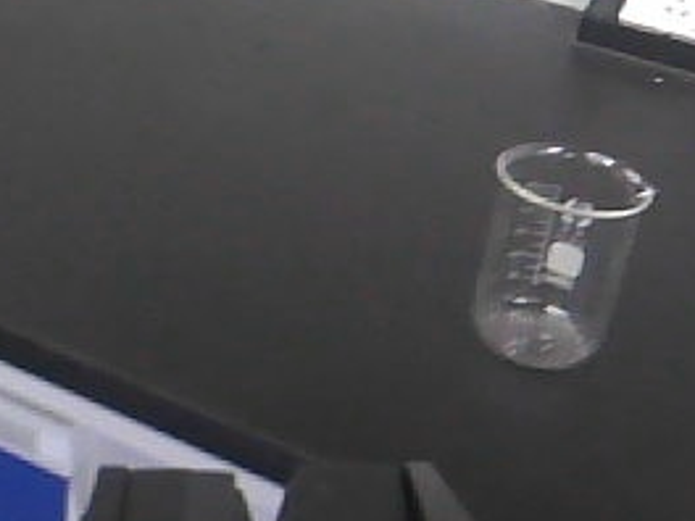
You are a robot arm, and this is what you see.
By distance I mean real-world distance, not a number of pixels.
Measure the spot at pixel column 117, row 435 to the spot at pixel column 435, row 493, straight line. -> 21.6 in
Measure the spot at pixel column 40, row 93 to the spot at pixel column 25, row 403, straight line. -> 10.9 in
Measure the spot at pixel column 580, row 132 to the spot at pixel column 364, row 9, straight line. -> 10.4 in
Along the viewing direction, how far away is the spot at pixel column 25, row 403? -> 27.3 in
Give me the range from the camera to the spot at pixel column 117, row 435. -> 25.4 in
